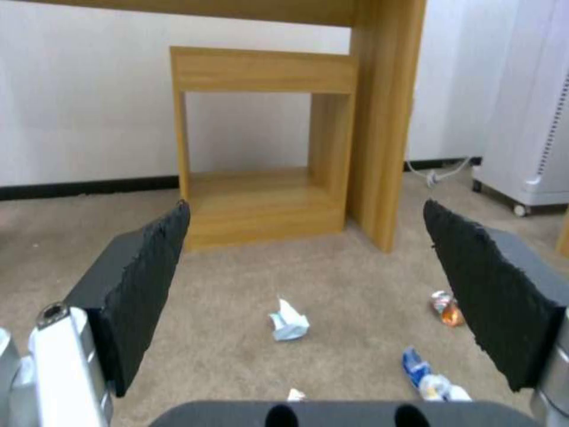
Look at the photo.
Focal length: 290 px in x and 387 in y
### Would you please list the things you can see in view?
Gripper fingers, crumpled scraps, a carpeted floor, wooden furniture, a pale wall, a cable and a whitish unit on casters.

### Guess how far the point at pixel [430, 376] is from the lens. I need it in mm. Just the number.
552

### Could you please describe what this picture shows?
A gripper with two dark fingers is held over a brownish carpeted floor with a few crumpled scraps on it, facing wooden furniture and a pale wall.

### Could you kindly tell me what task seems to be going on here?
Possibly picking up litter

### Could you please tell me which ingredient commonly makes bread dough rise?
Yeast

